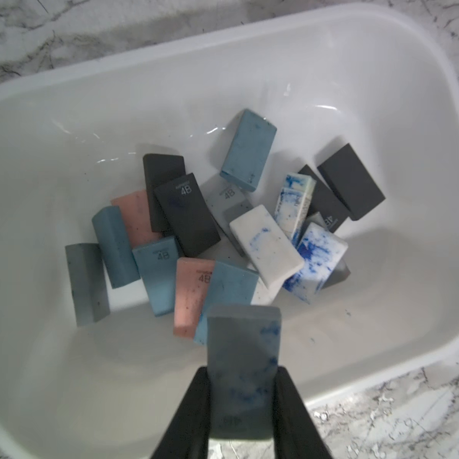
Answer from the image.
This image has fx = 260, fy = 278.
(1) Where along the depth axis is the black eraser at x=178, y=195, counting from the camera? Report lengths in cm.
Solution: I'd say 14.9 cm.
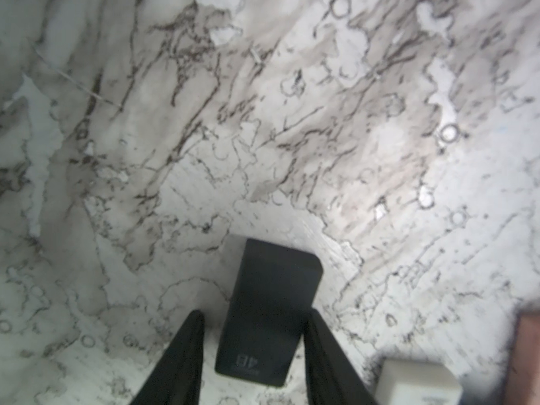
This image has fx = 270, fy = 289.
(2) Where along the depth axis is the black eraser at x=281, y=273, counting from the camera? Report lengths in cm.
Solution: I'd say 7.9 cm.
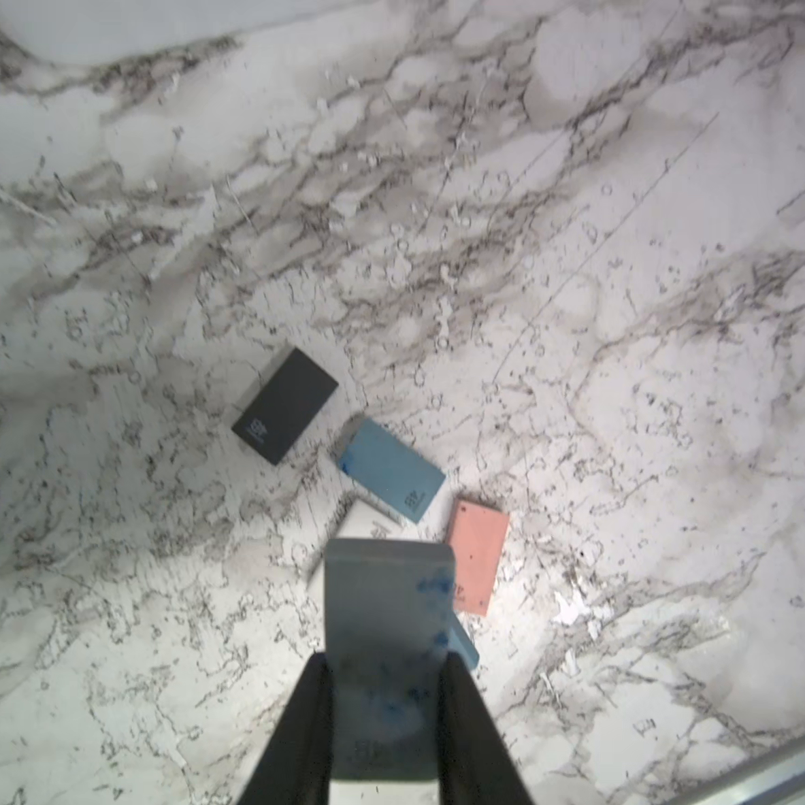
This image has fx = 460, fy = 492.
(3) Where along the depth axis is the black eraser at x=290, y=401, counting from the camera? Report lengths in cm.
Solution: I'd say 19.8 cm.
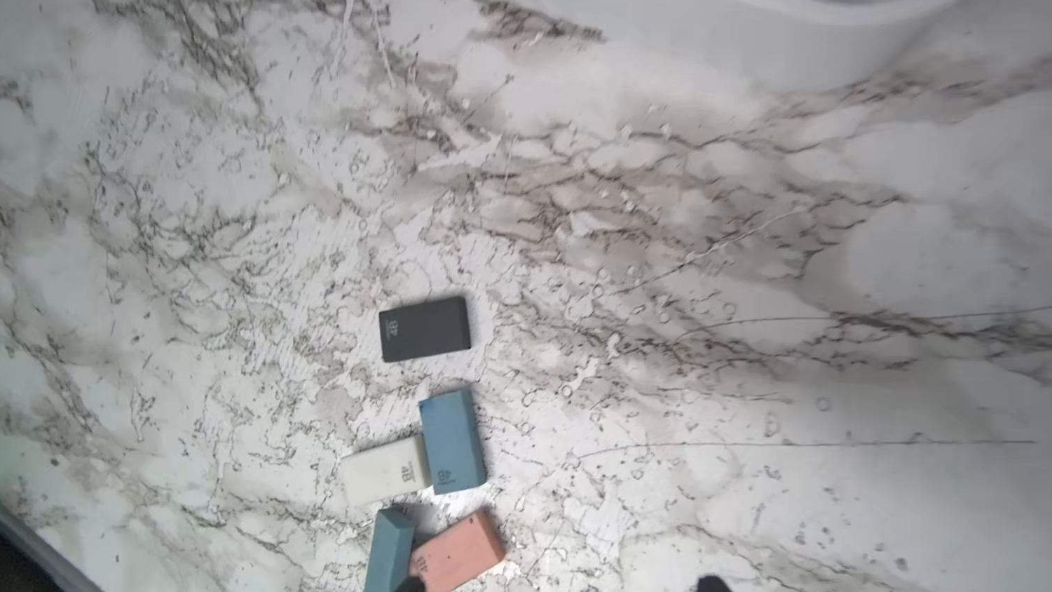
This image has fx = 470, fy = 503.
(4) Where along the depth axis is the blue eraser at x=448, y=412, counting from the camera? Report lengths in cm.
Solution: I'd say 23.3 cm.
